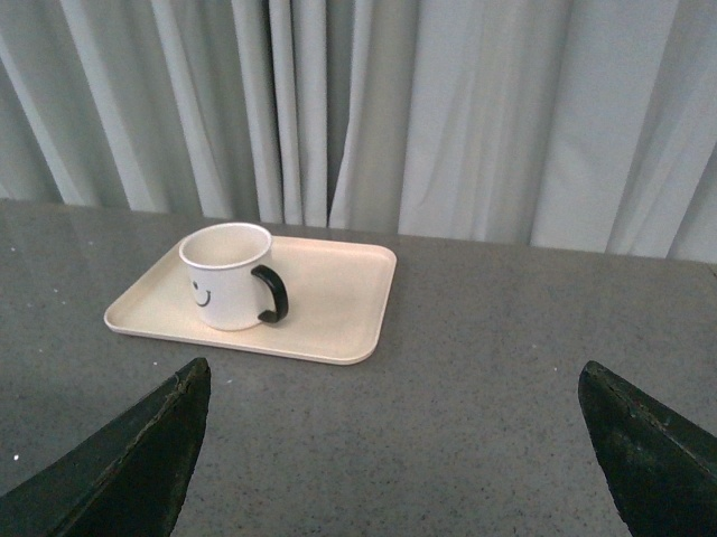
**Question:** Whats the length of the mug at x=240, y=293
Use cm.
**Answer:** about 12.3 centimeters

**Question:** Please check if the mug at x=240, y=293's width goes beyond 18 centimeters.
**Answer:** no

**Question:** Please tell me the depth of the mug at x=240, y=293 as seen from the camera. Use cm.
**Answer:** about 44.6 centimeters

